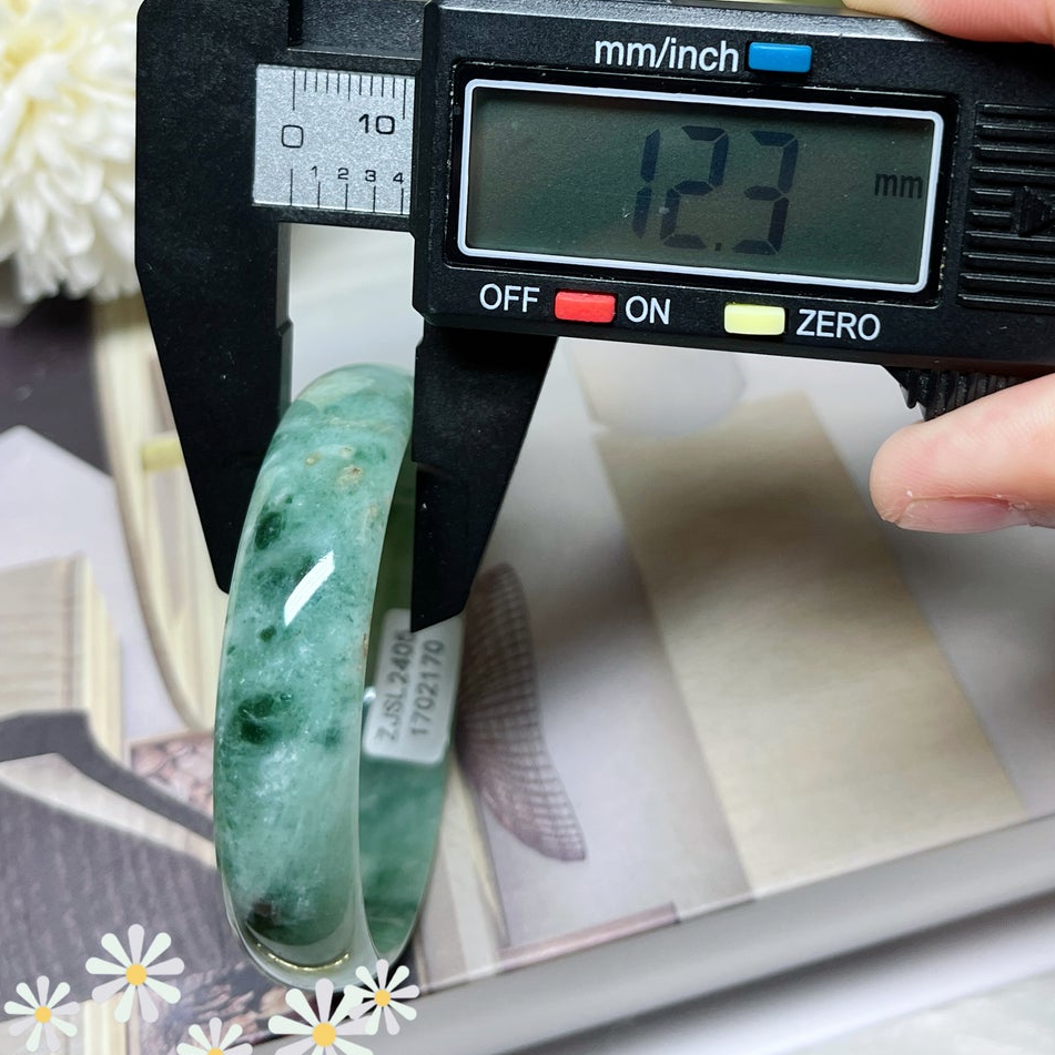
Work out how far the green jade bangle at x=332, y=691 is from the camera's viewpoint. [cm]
25.5 centimeters
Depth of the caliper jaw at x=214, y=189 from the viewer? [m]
0.270 meters
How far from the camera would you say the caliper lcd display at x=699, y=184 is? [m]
0.263 meters
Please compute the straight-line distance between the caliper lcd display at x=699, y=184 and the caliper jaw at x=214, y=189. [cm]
5.1 centimeters
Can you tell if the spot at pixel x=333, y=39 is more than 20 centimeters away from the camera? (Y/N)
Y
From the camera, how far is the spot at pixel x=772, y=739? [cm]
29.8 centimeters
